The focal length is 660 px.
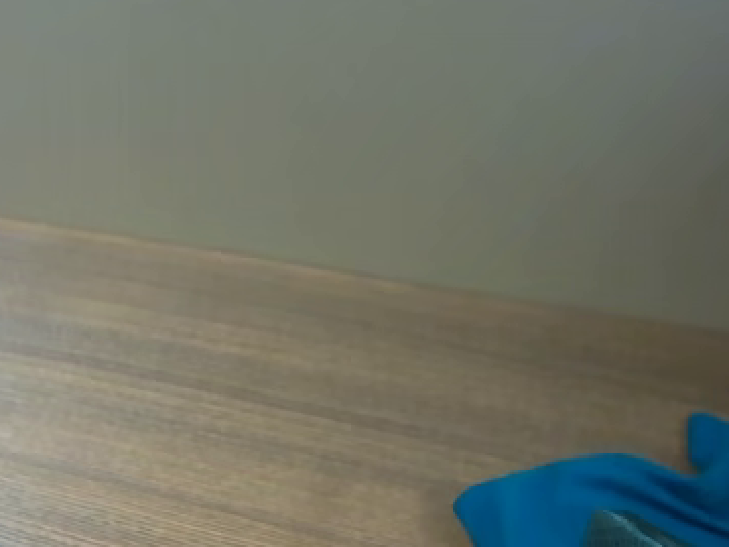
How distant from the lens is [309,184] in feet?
1.981

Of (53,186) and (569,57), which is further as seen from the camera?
(53,186)

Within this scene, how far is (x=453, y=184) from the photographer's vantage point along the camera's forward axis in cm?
59.2

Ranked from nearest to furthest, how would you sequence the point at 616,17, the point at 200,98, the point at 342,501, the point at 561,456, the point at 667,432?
the point at 342,501
the point at 561,456
the point at 667,432
the point at 616,17
the point at 200,98

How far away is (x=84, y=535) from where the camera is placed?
1.004ft

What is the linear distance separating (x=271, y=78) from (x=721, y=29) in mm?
342

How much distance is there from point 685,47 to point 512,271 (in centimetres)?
21.7

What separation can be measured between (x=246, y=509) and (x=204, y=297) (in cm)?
24.4

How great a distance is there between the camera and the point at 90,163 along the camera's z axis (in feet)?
2.019

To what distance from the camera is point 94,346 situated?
1.495 feet

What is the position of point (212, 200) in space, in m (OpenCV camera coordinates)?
(-0.147, -0.070, 0.620)

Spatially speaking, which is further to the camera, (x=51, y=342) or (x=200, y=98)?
(x=200, y=98)

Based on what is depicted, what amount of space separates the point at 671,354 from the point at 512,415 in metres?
0.191

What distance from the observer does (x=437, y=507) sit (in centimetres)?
36.6

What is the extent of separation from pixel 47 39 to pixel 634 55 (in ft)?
1.612

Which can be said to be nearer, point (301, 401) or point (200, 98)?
point (301, 401)

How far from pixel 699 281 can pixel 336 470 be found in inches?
15.50

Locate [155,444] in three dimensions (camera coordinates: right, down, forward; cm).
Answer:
(-12.4, 10.1, 37.4)

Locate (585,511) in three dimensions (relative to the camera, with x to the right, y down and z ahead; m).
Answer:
(0.116, 0.127, 0.363)

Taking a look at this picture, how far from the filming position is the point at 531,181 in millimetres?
584

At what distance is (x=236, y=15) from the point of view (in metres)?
0.546

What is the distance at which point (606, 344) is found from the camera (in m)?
0.571

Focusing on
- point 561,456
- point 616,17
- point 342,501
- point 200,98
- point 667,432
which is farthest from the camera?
point 200,98
